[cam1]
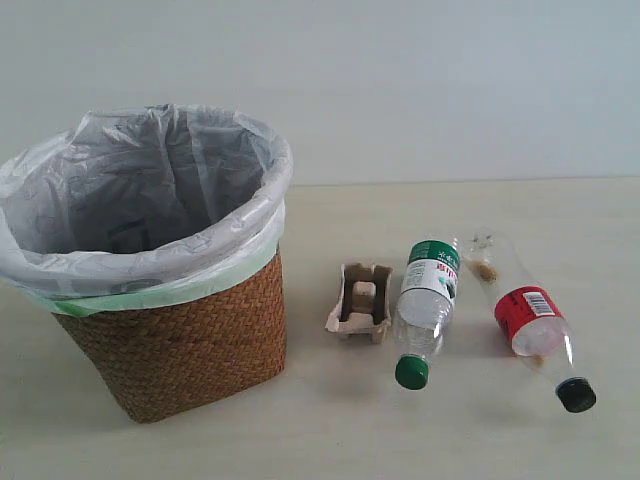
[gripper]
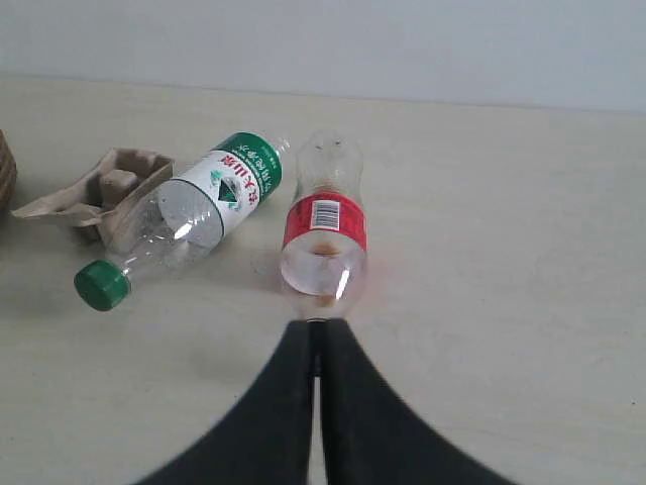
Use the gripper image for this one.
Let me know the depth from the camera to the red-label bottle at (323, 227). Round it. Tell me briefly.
33 centimeters, roughly.
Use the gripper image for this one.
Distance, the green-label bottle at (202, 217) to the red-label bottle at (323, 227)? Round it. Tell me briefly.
Somewhere around 10 centimeters.
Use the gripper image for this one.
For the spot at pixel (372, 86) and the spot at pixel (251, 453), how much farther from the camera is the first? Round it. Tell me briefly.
About 59 centimeters.
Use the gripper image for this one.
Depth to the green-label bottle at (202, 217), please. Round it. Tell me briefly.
I'd say 37 centimeters.
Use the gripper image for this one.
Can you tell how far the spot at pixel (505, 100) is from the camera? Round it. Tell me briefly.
Approximately 64 centimeters.
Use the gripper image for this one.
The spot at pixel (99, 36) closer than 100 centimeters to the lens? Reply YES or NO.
YES
